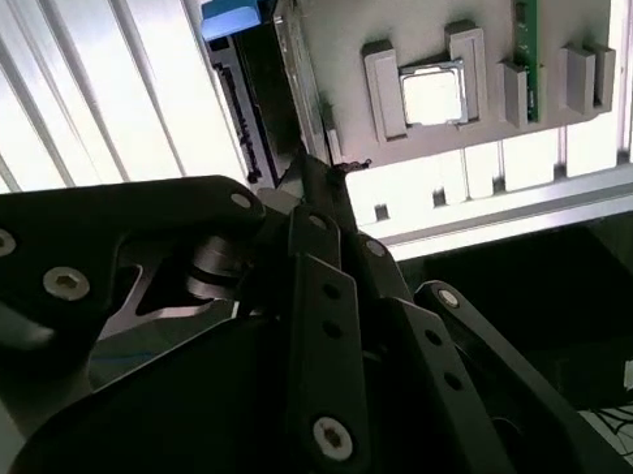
The square silver processor chip has a width of 3.4 cm.
